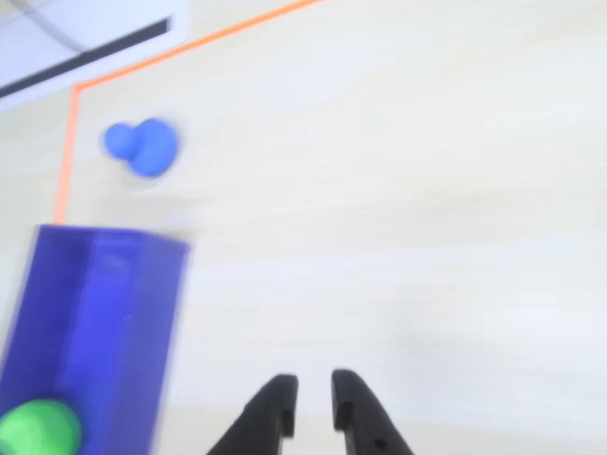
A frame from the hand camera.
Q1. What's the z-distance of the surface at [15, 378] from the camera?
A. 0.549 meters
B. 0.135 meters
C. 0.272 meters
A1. C. 0.272 meters

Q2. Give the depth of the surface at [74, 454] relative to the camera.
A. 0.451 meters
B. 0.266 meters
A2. B. 0.266 meters

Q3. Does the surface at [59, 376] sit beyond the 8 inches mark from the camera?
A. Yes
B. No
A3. A. Yes

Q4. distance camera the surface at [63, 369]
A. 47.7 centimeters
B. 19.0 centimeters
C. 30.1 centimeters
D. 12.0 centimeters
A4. C. 30.1 centimeters

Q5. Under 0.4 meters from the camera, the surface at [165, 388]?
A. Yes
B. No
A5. A. Yes

